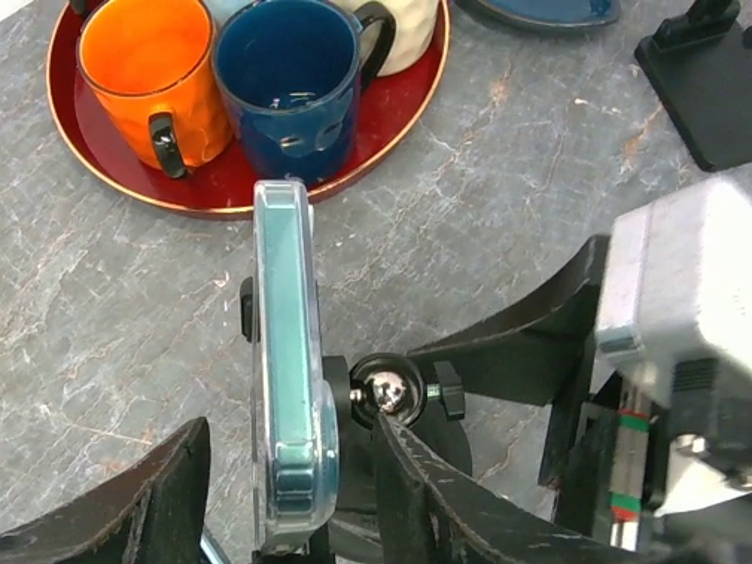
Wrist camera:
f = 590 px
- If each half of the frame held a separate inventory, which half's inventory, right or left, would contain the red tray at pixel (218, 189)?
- Left.
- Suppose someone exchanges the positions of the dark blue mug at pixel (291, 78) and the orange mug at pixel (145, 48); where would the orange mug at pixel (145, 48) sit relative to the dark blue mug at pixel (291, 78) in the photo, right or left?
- Right.
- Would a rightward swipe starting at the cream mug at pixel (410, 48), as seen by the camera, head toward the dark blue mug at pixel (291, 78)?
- No.
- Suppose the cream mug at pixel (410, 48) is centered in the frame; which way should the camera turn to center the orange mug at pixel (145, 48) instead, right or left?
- Left.
